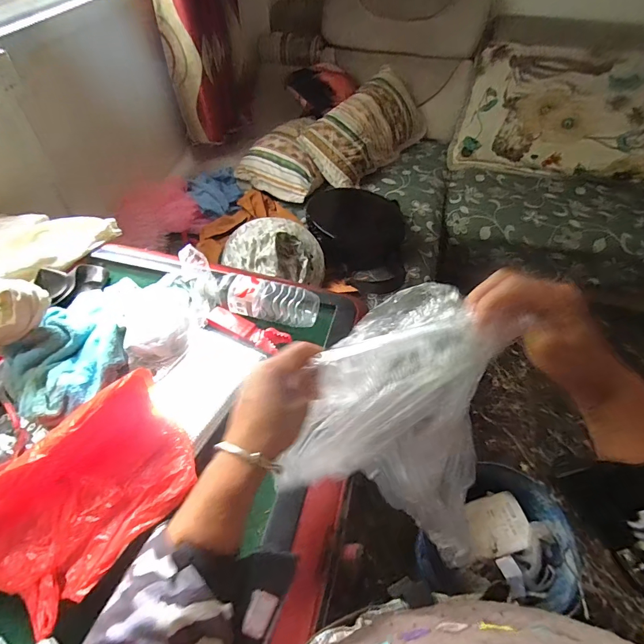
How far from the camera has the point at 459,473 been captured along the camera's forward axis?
0.458 metres

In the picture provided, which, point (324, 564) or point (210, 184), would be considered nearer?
point (324, 564)

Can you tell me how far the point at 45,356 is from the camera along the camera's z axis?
57.8cm

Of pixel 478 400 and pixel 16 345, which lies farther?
pixel 478 400

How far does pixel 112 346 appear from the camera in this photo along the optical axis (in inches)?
23.30

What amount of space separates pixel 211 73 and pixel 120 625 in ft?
5.045

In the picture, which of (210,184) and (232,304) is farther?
(210,184)

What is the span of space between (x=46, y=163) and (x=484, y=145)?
167.3 cm

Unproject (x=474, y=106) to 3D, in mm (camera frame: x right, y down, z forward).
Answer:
(684, -962, 1743)

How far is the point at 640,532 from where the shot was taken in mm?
291

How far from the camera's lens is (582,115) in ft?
5.395

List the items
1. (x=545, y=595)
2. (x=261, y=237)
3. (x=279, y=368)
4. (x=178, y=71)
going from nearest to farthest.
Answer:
(x=279, y=368) → (x=545, y=595) → (x=261, y=237) → (x=178, y=71)

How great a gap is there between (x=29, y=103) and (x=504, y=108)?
1.728m

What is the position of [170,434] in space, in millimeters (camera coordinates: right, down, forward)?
(-202, 150, 519)

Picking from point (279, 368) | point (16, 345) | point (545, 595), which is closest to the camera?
point (279, 368)

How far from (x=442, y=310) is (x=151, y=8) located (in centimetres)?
138.5

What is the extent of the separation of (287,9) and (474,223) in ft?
4.039

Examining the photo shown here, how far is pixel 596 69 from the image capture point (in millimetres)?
1688

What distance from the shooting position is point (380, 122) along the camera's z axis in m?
1.668

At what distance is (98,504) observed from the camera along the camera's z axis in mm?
463

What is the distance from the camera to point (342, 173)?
5.027ft

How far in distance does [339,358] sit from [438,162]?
175.4 cm

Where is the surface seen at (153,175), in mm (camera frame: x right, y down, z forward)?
(-606, -527, 1401)
